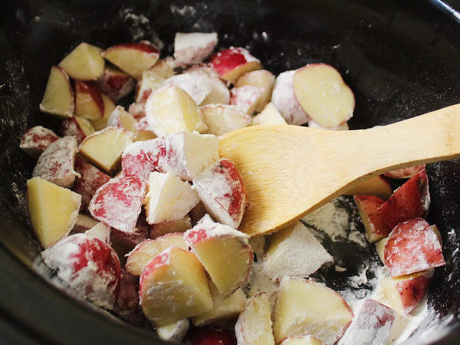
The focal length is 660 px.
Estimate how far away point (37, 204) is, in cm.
39.3
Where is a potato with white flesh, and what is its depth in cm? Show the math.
Location: (173, 287)
Edge pixels: (159, 326), (187, 251)
Size in pixels = sqrt((187 - 159)^2 + (326 - 251)^2) = 80 px
Physical size ≈ 4.4 cm
Depth = focal length * physical size / size in pixels = 660 * 4.4 / 80 = 36.3 cm
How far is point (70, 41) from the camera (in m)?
0.482
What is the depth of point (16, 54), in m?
0.433
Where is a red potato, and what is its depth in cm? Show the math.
Location: (86, 268)
Edge pixels: (56, 243), (117, 294)
Size in pixels = sqrt((117 - 56)^2 + (294 - 243)^2) = 80 px
Physical size ≈ 4.4 cm
Depth = focal length * physical size / size in pixels = 660 * 4.4 / 80 = 36.3 cm
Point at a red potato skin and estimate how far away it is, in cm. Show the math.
Location: (413, 248)
Edge pixels: (385, 263), (437, 235)
Size in pixels = sqrt((437 - 385)^2 + (263 - 235)^2) = 59 px
Physical size ≈ 3.8 cm
Depth = focal length * physical size / size in pixels = 660 * 3.8 / 59 = 42.5 cm
